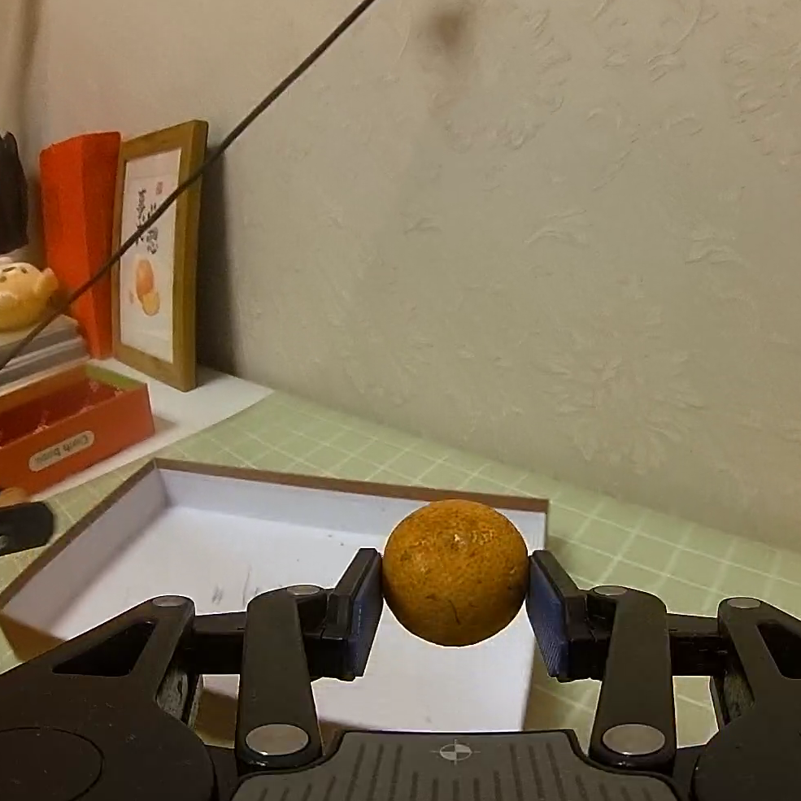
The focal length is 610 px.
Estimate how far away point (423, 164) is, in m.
0.528
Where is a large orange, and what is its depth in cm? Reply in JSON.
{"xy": [454, 562], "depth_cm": 12.7}
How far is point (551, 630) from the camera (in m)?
0.106
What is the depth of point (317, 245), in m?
0.639
